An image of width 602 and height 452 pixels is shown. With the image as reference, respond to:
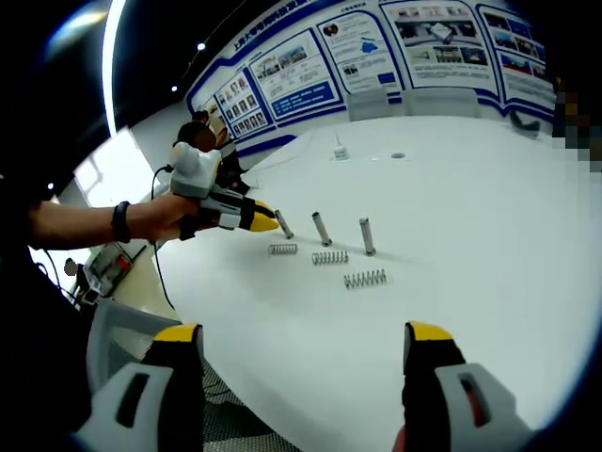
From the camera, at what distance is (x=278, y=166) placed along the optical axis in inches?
29.51

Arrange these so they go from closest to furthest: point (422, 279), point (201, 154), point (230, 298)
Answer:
point (422, 279)
point (201, 154)
point (230, 298)

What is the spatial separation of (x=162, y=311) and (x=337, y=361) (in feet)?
7.02

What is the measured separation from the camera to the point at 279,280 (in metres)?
0.29

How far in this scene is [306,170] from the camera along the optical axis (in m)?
0.59

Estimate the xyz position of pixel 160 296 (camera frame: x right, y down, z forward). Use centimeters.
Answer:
(-165.5, 72.3, 174.8)

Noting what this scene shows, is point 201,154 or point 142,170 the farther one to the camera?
point 142,170

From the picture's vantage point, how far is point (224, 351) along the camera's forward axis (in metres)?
0.22

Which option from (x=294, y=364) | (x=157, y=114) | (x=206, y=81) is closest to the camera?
(x=294, y=364)

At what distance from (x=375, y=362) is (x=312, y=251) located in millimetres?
191

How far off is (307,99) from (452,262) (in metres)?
2.60

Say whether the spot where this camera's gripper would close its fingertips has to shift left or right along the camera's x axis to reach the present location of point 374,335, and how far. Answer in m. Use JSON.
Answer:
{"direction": "right", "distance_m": 0.068}

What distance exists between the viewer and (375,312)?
0.639ft

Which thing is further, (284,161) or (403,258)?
(284,161)

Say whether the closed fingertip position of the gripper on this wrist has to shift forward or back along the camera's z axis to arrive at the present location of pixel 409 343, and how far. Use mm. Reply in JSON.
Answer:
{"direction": "back", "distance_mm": 43}

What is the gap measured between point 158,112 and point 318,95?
380.5 cm

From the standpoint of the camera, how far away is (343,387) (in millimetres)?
143

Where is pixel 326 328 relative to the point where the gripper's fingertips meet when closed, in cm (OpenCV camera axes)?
(2.1, 4.4, 7.7)

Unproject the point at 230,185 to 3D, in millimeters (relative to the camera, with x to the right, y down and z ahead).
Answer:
(-252, -162, 632)

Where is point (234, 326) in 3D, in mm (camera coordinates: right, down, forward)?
(-99, 132, 246)

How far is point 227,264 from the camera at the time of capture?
0.37 metres

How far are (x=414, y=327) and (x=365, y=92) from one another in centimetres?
214.5

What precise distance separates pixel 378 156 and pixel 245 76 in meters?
2.98

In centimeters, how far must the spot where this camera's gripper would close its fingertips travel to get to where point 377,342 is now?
9.5

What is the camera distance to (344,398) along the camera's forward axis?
0.13m

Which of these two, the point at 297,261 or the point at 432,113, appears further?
the point at 432,113

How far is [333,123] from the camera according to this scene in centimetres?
220.8
